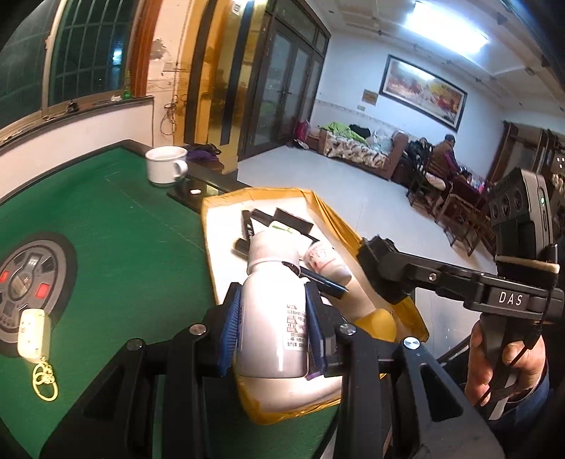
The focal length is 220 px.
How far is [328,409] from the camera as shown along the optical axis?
5.82 inches

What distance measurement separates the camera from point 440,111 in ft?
9.425

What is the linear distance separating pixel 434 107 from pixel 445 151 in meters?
1.750

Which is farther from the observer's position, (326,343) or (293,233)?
(293,233)

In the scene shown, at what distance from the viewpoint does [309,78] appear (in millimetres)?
3323

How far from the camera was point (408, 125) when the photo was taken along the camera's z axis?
11.149 ft

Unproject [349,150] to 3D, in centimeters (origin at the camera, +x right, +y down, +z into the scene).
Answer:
(138.1, -145.6, 352.6)

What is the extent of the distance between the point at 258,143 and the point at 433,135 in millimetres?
3552

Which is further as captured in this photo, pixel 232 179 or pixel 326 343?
pixel 232 179

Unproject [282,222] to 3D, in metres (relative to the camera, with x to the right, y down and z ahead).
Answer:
(0.014, -0.013, 0.299)

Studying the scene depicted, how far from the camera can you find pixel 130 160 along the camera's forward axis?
0.484 meters

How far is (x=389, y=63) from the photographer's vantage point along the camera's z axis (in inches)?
115.12

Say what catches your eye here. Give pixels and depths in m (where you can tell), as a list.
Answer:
- white mug [166, 164]: 0.362 m
- white bottle [270, 317]: 0.088 m
- key fob [34, 333]
- yellow-rimmed tray [207, 219]

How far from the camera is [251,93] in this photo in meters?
2.234

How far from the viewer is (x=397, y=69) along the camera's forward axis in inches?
114.44

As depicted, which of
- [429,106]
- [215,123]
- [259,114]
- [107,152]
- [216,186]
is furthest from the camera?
[429,106]

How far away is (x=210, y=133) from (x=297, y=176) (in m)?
1.443

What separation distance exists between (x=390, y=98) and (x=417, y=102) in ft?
1.899
